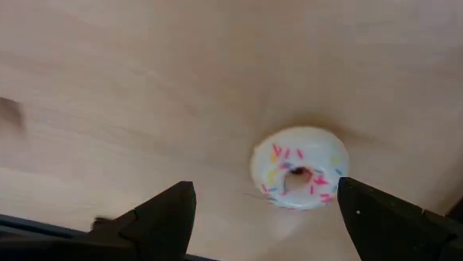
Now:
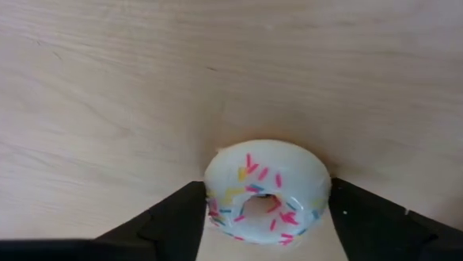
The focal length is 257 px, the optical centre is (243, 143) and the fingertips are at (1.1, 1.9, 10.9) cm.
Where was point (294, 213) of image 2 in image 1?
[322, 175]
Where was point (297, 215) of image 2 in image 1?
[325, 176]
